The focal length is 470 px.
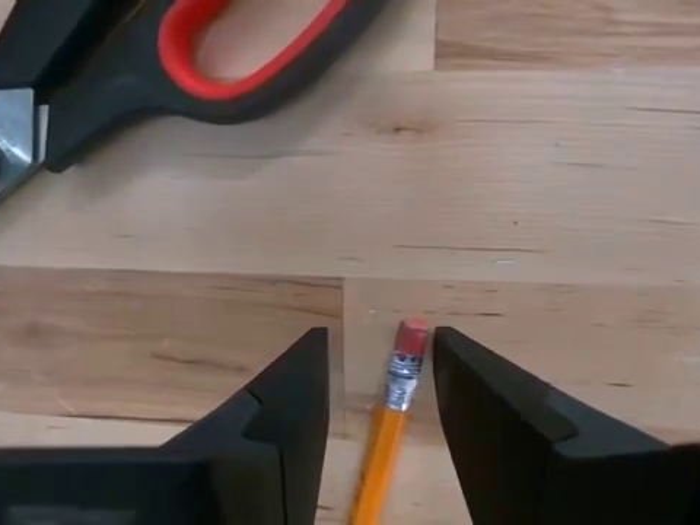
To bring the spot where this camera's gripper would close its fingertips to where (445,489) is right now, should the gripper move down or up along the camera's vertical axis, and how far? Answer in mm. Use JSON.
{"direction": "down", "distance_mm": 38}

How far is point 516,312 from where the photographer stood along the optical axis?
4.11 inches

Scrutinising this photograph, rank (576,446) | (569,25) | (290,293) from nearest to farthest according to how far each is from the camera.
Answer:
(576,446) < (569,25) < (290,293)

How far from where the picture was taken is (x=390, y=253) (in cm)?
10.4

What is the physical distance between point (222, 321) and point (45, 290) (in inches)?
1.87

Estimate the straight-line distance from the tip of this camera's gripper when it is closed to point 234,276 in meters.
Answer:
0.039

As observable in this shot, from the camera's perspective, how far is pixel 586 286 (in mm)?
101

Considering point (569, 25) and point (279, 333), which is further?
point (279, 333)

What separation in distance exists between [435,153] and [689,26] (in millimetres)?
49

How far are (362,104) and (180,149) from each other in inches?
1.63

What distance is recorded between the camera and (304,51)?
0.287ft

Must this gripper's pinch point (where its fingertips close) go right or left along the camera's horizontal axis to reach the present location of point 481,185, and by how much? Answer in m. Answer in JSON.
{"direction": "right", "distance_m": 0.018}

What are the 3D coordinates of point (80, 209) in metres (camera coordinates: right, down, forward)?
(-0.064, -0.013, 0.111)

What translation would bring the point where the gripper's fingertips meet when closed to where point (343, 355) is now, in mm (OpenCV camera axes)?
(-10, 3, 4)

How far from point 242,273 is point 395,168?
0.043 metres

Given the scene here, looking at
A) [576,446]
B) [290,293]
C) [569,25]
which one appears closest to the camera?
[576,446]

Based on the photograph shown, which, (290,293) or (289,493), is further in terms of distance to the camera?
(290,293)

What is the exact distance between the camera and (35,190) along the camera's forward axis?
0.111m

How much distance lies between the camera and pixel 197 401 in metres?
0.122

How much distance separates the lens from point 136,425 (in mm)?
127

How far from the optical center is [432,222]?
10.1cm

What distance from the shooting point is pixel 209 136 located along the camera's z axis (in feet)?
0.335

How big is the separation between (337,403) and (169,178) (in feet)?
0.218

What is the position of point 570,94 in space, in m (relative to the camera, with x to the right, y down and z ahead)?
(0.042, -0.032, 0.091)

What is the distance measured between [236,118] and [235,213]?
21 mm

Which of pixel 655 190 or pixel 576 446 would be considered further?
pixel 655 190

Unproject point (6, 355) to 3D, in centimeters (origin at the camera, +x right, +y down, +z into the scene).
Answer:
(-9.4, 2.5, 12.6)
